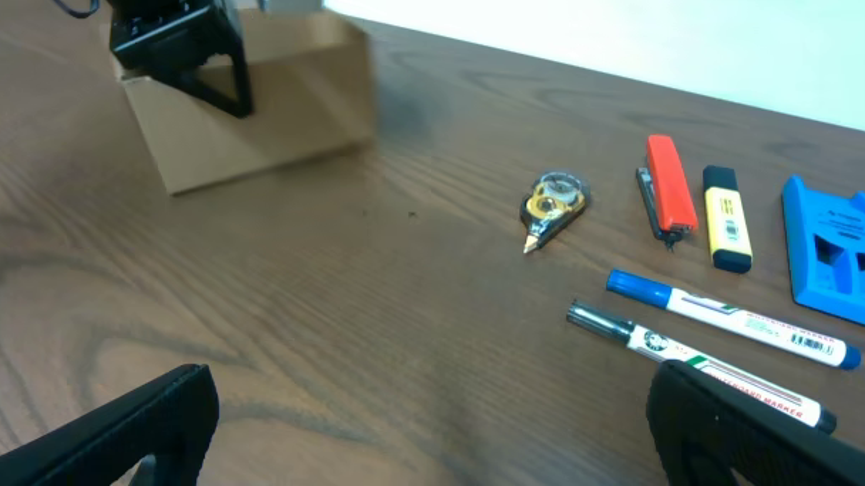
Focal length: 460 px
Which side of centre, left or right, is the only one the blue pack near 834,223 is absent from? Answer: left
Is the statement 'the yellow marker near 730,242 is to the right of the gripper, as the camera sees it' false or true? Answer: true
